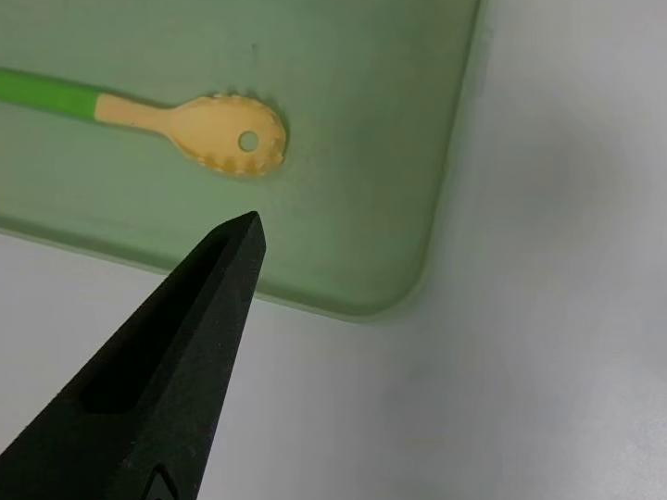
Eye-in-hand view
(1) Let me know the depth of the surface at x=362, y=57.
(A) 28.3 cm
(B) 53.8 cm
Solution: A
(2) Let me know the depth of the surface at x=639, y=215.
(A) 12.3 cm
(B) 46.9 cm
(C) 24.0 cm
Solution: C
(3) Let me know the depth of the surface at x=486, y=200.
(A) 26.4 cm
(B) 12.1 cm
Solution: A
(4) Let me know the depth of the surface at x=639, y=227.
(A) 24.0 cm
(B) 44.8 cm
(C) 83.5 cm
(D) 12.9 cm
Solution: A
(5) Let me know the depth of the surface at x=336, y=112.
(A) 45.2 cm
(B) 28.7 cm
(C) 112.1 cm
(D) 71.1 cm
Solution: B
